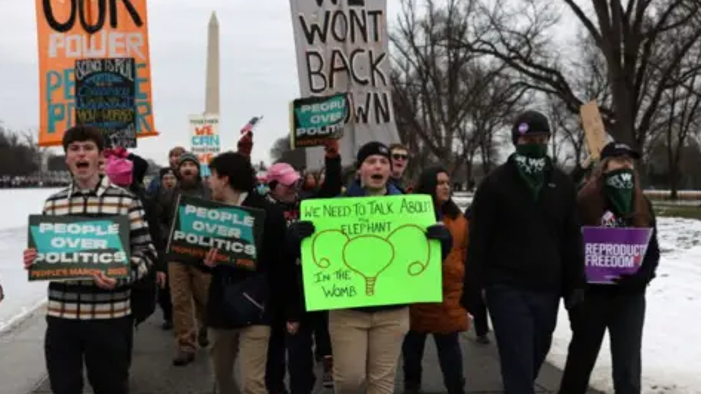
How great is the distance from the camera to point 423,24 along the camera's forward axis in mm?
36704

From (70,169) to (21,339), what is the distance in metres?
4.37

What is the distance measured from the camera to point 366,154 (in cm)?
454

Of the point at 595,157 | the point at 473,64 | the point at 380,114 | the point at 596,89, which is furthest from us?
the point at 596,89

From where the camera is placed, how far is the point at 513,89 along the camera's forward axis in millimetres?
29481

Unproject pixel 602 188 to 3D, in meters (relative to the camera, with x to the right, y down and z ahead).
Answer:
(1.55, -0.05, 4.67)

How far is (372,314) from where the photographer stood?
14.4ft

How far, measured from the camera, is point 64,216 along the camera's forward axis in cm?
408

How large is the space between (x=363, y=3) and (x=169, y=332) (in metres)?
4.26

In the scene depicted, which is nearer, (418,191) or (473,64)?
(418,191)

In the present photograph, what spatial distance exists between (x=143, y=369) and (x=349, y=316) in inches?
123

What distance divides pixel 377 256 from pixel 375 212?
0.26 meters

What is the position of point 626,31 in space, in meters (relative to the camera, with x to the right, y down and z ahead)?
(9.72, -5.83, 26.73)

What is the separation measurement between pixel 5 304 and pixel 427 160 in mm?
39396

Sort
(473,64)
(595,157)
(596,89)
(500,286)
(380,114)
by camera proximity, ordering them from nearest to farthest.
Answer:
(500,286) < (595,157) < (380,114) < (473,64) < (596,89)

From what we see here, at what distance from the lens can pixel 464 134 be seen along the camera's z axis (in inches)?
1671

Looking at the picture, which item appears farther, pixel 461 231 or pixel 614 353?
pixel 461 231

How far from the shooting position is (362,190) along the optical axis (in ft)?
15.1

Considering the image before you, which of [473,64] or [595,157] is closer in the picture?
[595,157]

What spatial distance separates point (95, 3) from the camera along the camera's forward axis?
746 centimetres

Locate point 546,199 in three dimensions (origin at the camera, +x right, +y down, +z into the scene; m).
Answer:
(1.08, 0.01, 4.19)

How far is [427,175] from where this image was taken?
5681 millimetres

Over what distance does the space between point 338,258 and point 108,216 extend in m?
1.32
